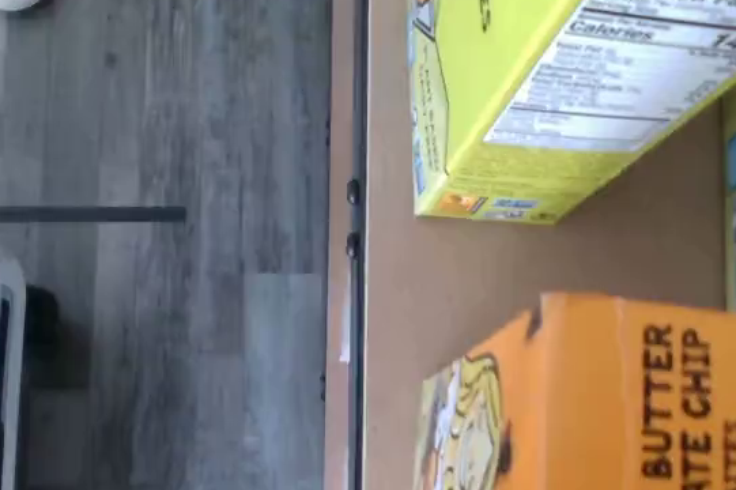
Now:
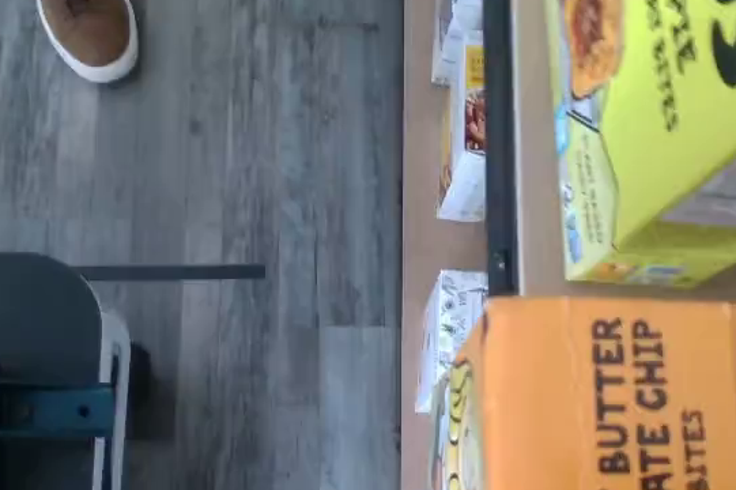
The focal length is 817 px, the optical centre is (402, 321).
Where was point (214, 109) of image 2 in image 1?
[131, 40]
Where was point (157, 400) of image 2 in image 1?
[71, 348]
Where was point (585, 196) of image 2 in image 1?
[426, 117]
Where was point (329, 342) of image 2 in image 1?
[255, 289]
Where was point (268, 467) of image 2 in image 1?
[189, 417]
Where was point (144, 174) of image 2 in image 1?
[57, 109]
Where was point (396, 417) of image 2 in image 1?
[322, 366]
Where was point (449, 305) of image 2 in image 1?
hidden
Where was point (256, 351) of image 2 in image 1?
[177, 298]
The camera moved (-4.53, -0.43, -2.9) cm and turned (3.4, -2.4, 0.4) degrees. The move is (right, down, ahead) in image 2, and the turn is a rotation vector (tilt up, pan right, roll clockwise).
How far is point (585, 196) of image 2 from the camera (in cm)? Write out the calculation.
In image 1: (426, 117)
Lens distortion: small
With the camera's turn undone = (426, 117) rotated by (-3.4, 2.4, -0.4) degrees = (459, 167)
Disparity in x = 459 − 585 = -126 px
Pixels from centre = 459 − 402 = 57 px
Depth = (focal length × move right − pixels from centre × move ahead) / disparity = (817 × (-4.53) − 57 × (-2.9)) / (-126) = (-3701.01 − (-165.3)) / (-126) = -3535.71 / (-126) = 28.1 cm
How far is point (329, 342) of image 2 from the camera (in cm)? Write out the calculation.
In image 1: (255, 289)
Lens distortion: small
With the camera's turn undone = (255, 289) rotated by (-3.4, 2.4, -0.4) degrees = (290, 338)
Disparity in x = 290 − 329 = -39 px
Pixels from centre = 290 − 402 = -112 px
Depth = (focal length × move right − pixels from centre × move ahead) / disparity = (817 × (-4.53) − (-112) × (-2.9)) / (-39) = (-3701.01 − 324.8) / (-39) = -4025.81 / (-39) = 103.2 cm
